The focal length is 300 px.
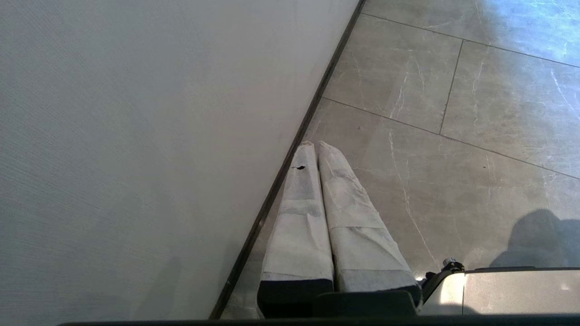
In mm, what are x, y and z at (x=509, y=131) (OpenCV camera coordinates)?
(619, -110, 837)

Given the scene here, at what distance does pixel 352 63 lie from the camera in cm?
95.3

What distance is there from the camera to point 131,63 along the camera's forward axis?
0.22 m

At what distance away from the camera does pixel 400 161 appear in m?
0.81

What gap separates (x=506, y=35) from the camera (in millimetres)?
990

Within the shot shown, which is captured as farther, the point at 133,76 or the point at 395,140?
the point at 395,140

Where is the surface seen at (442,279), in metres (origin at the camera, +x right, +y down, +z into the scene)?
(0.229, 0.166, 0.450)

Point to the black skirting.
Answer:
(290,159)

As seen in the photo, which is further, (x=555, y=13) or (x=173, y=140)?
(x=555, y=13)

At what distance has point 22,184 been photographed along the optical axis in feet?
0.59

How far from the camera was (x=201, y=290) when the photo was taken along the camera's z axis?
53.1cm

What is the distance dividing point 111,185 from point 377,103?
788 millimetres

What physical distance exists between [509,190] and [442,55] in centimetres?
47.5

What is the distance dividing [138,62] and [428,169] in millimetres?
752

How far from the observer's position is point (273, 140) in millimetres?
625

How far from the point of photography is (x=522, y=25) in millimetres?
1009

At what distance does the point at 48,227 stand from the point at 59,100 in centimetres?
9.0

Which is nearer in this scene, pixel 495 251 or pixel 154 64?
pixel 154 64
